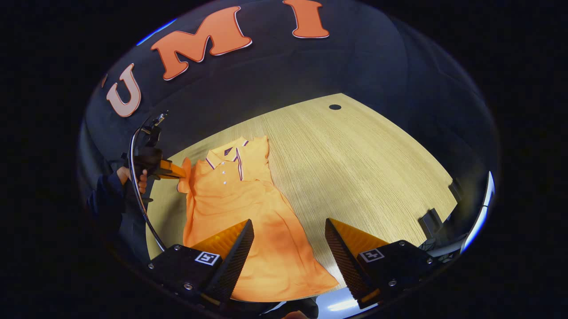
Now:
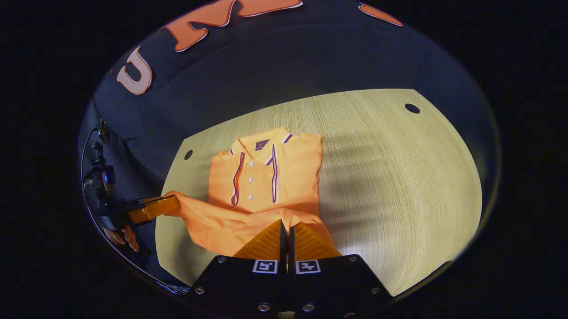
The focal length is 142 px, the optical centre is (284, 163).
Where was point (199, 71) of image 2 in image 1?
[179, 100]
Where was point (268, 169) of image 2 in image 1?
[234, 163]
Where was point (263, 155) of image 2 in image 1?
[230, 156]
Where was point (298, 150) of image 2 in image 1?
[253, 148]
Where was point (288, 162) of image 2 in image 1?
[248, 156]
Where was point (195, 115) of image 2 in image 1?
[173, 138]
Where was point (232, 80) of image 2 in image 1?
[203, 107]
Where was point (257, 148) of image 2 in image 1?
[225, 153]
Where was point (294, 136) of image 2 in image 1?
[250, 141]
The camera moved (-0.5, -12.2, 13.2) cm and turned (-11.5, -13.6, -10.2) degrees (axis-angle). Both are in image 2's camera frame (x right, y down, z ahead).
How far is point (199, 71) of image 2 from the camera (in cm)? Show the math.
Match in image 1: (179, 100)
Lens distortion: too large to triangulate
Depth ~ 28.9 cm
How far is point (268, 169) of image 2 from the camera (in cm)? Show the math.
Match in image 1: (234, 163)
Lens distortion: small
Without the rotation = (234, 163) rotated by (11.5, 13.6, 10.2) degrees = (272, 129)
Shift in y = 129 - 169 = -40 px
Pixels from centre = 129 - 163 = -34 px
Depth = (focal length * move down - pixels from centre * move ahead) / shift = (142 * (-12.2) - (-34) * 13.2) / (-40) = (-1732.4 - (-448.8)) / (-40) = -1283.6 / (-40) = 32.1 cm
